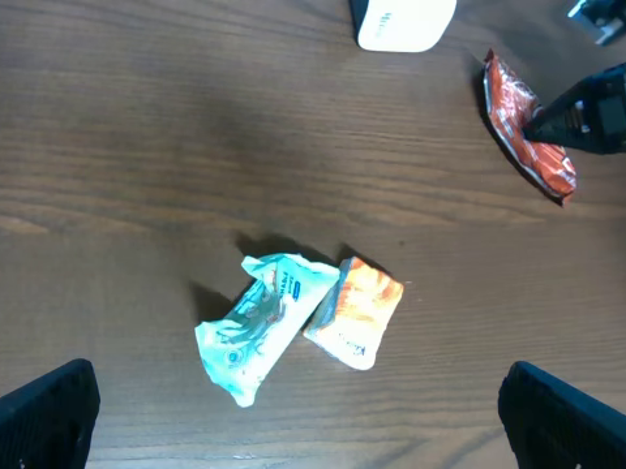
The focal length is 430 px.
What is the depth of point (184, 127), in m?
0.37
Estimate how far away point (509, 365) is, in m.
0.37
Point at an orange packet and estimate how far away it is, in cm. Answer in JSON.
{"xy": [511, 102], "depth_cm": 42.4}
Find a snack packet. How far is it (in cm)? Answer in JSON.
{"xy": [243, 340], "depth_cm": 29.6}
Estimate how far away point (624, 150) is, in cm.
34.1
